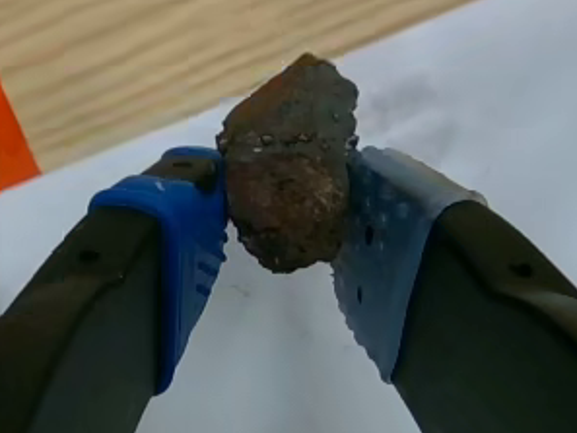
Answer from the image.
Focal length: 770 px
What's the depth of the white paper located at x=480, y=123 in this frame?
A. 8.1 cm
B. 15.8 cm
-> B
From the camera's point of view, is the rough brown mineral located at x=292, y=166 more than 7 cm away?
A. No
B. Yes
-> B
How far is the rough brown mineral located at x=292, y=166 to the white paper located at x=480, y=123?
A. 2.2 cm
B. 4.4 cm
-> B
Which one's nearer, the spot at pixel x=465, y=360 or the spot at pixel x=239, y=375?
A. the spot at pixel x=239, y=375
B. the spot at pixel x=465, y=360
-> B
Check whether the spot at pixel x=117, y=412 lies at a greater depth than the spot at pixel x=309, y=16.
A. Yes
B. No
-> B
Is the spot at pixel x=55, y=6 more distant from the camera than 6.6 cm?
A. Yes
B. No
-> A
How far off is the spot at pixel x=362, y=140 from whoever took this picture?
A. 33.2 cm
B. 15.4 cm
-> B
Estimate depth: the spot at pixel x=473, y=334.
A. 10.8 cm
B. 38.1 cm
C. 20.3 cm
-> A
